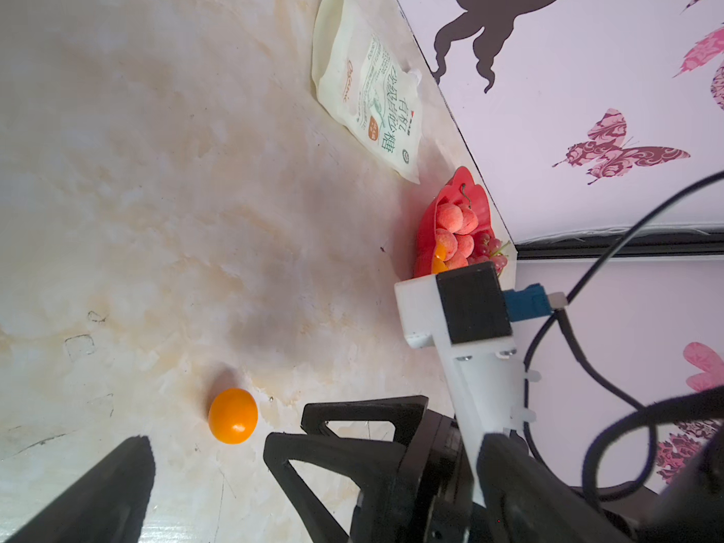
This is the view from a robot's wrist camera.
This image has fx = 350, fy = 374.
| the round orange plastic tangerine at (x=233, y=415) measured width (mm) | 31 |
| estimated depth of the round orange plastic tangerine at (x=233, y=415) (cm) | 22.1 |
